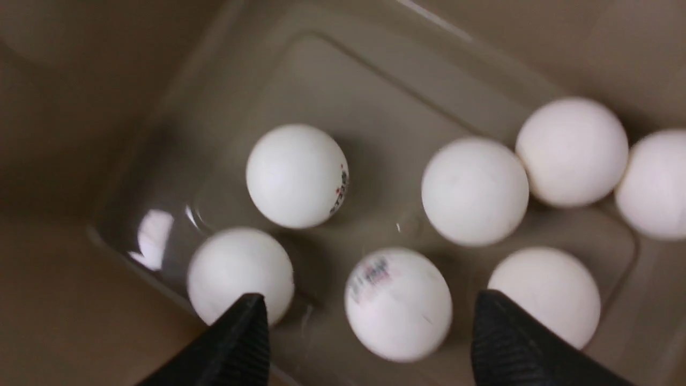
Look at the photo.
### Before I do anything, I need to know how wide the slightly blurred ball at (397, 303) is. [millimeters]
Best guess: 39 millimeters.

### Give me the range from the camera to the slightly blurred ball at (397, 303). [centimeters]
Maybe 17.1 centimeters.

